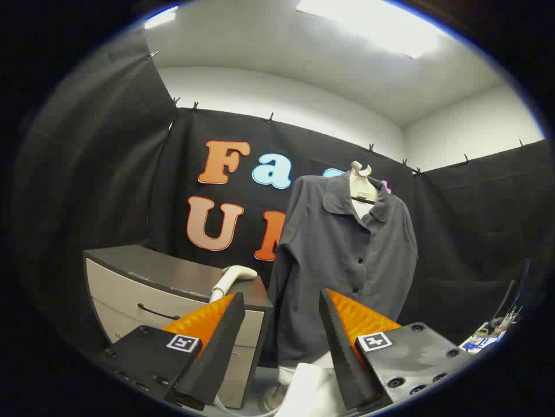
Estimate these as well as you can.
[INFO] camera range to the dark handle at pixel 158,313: 0.343 m
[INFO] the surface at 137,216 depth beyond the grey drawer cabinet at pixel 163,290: 0.538 m
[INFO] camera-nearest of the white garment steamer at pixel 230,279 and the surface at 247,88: The white garment steamer at pixel 230,279
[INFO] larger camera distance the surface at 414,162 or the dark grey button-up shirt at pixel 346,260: The surface at 414,162
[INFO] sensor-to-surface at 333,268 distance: 0.485 m
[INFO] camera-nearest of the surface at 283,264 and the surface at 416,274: The surface at 283,264
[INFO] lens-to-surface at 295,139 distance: 1.302 m
